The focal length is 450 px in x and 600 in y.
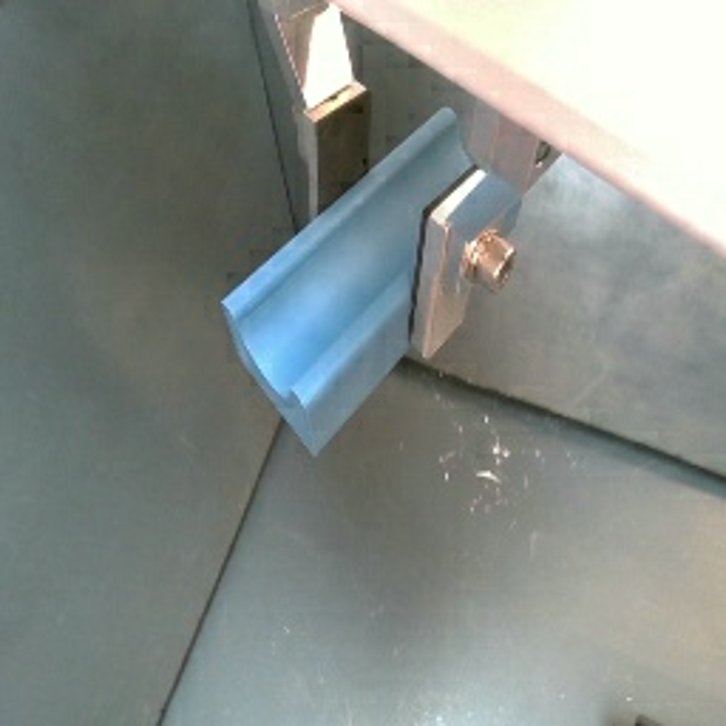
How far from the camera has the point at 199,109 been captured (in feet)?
0.859

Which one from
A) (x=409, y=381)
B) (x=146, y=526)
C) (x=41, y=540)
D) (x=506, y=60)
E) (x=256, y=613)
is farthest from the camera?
(x=409, y=381)

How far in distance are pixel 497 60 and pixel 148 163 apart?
0.718ft

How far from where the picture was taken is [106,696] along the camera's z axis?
201 millimetres

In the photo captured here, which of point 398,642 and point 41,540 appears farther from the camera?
point 398,642

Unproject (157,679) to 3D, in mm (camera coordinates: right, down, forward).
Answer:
(-97, 115, 216)

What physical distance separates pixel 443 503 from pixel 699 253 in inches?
7.00

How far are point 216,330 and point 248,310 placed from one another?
0.134 metres

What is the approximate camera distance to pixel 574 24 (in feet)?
0.212

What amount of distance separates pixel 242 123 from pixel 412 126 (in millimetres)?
108

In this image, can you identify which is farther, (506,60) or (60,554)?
(60,554)

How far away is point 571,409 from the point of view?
10.73 inches

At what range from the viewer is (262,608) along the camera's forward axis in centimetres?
24.2

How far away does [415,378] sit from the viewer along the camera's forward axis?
0.989 feet

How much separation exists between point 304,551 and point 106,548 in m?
0.101

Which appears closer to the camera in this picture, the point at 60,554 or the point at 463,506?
the point at 60,554

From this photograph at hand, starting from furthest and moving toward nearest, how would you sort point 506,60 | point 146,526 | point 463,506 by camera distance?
point 463,506, point 146,526, point 506,60

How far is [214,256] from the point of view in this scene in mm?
259

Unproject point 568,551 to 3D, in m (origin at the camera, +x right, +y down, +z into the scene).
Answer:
(0.122, 0.079, 0.250)

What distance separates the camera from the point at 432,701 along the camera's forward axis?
8.72 inches

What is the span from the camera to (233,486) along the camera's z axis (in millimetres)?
254

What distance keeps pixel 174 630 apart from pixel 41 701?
0.056 m

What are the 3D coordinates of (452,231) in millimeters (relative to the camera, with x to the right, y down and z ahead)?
(25, -26, 115)
